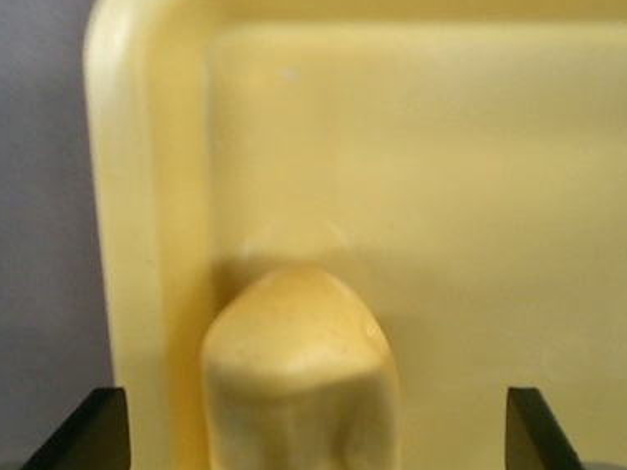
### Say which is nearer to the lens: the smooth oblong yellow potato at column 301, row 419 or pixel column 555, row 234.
smooth oblong yellow potato at column 301, row 419

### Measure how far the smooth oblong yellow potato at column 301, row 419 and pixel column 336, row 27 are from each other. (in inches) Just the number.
4.4

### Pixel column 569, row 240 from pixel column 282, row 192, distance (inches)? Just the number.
3.7

